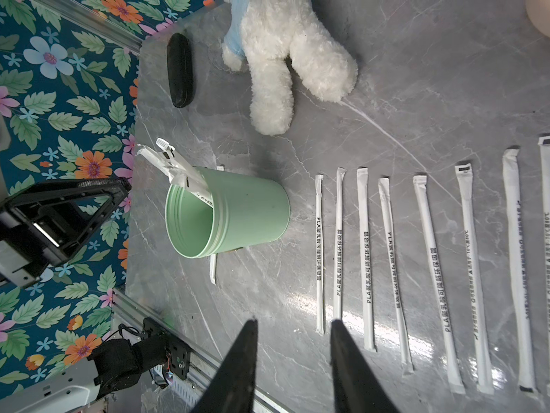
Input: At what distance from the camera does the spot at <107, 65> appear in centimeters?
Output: 69.5 centimetres
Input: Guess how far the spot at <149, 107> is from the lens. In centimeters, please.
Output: 67.3 centimetres
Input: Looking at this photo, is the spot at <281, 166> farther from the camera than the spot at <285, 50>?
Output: Yes
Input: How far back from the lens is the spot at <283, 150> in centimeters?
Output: 39.8 centimetres
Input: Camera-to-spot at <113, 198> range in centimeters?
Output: 26.2 centimetres
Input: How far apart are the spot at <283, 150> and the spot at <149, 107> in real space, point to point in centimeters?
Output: 49.6 centimetres
